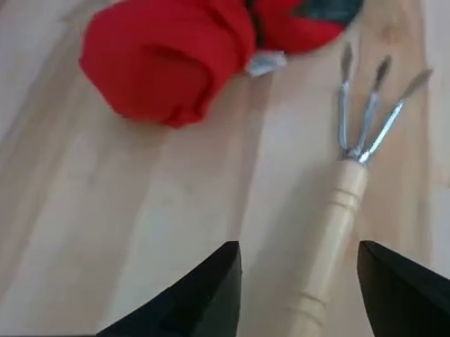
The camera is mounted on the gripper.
> If the items were listed from top to bottom as they appear in the image, would the hand rake near (347,195) come after the gloves near (180,50)?
yes
> If this photo were rotated 90 degrees clockwise, would the hand rake near (347,195) be above or below the gloves near (180,50)?
below
> If the gloves near (180,50) and the hand rake near (347,195) were packed in a box in reverse order from how the photo shows them, which side would the gloves near (180,50) be on, right or left?
right
